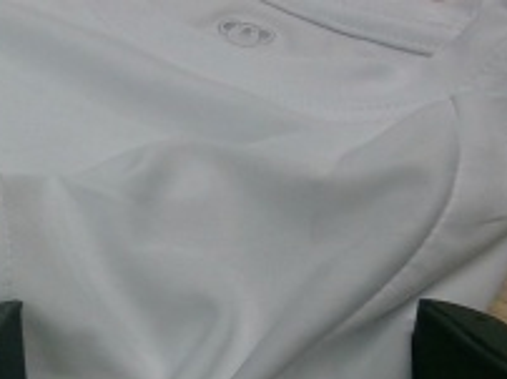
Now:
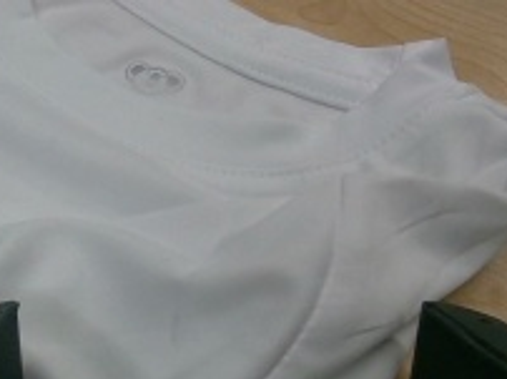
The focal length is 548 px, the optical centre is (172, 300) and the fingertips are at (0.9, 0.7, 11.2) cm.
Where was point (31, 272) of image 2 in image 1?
[171, 183]
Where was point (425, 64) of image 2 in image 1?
[505, 8]
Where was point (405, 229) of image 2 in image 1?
out of view
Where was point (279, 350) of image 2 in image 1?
[422, 233]
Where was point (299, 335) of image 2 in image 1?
[440, 219]
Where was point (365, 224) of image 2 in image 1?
[483, 129]
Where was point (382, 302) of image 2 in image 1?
[506, 196]
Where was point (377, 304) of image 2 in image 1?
[502, 198]
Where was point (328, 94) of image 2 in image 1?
[412, 41]
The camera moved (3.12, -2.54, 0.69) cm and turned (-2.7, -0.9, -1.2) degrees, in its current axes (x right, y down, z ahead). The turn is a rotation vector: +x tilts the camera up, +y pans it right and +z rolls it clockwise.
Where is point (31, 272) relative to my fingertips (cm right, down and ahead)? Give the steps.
Match in image 1: (171, 183)
Lens distortion: small
With the camera's turn undone = (171, 183) rotated by (2.7, 0.9, 1.2) degrees = (182, 156)
Shift in x = 182 - 31 = 151 px
Pixels from centre = 182 - 172 = 10 px
Depth = (focal length * move right - pixels from centre * move ahead) / shift = (548 * 3.12 - 10 * 0.69) / 151 = (1709.76 - 6.9) / 151 = 1702.86 / 151 = 11.3 cm
Right of the camera = (x - centre x) * depth / focal length = (31 - 172) * 11.3 / 548 = -2.9 cm
Down from the camera = (y - centre y) * depth / focal length = (272 - 300) * 11.3 / 548 = -0.6 cm
Offset = (right, down, depth) - fingertips = (-2.9, -0.6, 11.3) - (0.9, 0.7, 11.2) = (-3.8, -1.3, 0.1) cm
Would closing now pinch that exact spot? maybe
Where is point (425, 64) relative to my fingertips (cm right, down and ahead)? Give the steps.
Match in image 1: (505, 8)
Lens distortion: small
With the camera's turn undone = (505, 8) rotated by (2.7, 0.9, 1.2) degrees = (533, -22)
Shift in x = 533 - 425 = 108 px
Pixels from centre = 533 - 172 = 361 px
Depth = (focal length * move right - pixels from centre * move ahead) / shift = (548 * 3.12 - 361 * 0.69) / 108 = (1709.76 - 249.09) / 108 = 1460.67 / 108 = 13.5 cm
Right of the camera = (x - centre x) * depth / focal length = (425 - 172) * 13.5 / 548 = 6.2 cm
Down from the camera = (y - centre y) * depth / focal length = (64 - 300) * 13.5 / 548 = -5.8 cm
Offset = (right, down, depth) - fingertips = (6.2, -5.8, 13.5) - (0.9, 0.7, 11.2) = (5.3, -6.5, 2.3) cm
Would closing now pinch that exact spot? no
